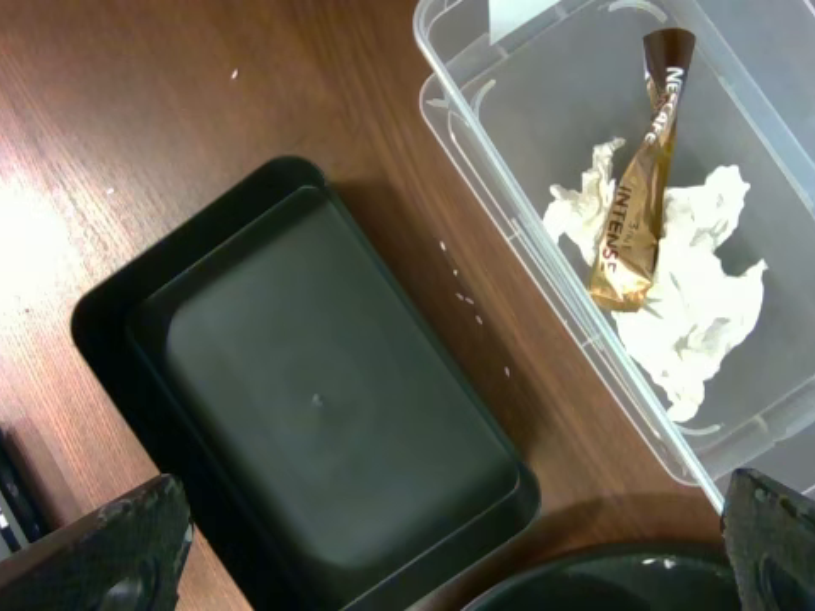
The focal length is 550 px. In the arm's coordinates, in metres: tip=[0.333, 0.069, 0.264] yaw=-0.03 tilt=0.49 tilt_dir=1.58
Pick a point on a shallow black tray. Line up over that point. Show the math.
Shallow black tray: pixel (296, 399)
Where the gripper would land: (467, 372)
Error right in the picture ≈ -0.114 m
Error up in the picture ≈ -0.020 m
Picture right, in the arm's axes = (cos(yaw), sin(yaw)) = (cos(-0.03), sin(-0.03)) = (1.000, -0.030)
Picture up, in the arm's axes = (-sin(yaw), cos(yaw)) = (0.030, 1.000)
Move = error right · picture right + error up · picture up = -0.114 · (1.000, -0.030) + (-0.020) · (0.030, 1.000) = (-0.115, -0.017) m
New position = tip + move = (0.333, 0.069) + (-0.115, -0.017) = (0.218, 0.052) m
Length of the move = √((-0.115)² + (-0.017)²) = 0.116 m
Already lined up (within 0.02 m)? 0.116 ≥ 0.02, so no
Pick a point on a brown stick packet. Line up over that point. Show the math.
Brown stick packet: pixel (620, 280)
Where the gripper would land: (467, 372)
Error right in the picture ≈ 0.092 m
Error up in the picture ≈ 0.059 m
Picture right, in the arm's axes = (cos(yaw), sin(yaw)) = (cos(-0.03), sin(-0.03)) = (1.000, -0.030)
Picture up, in the arm's axes = (-sin(yaw), cos(yaw)) = (0.030, 1.000)
Move = error right · picture right + error up · picture up = 0.092 · (1.000, -0.030) + 0.059 · (0.030, 1.000) = (0.094, 0.056) m
New position = tip + move = (0.333, 0.069) + (0.094, 0.056) = (0.427, 0.125) m
Length of the move = √(0.094² + 0.056²) = 0.109 m
Already lined up (within 0.02 m)? 0.109 ≥ 0.02, so no
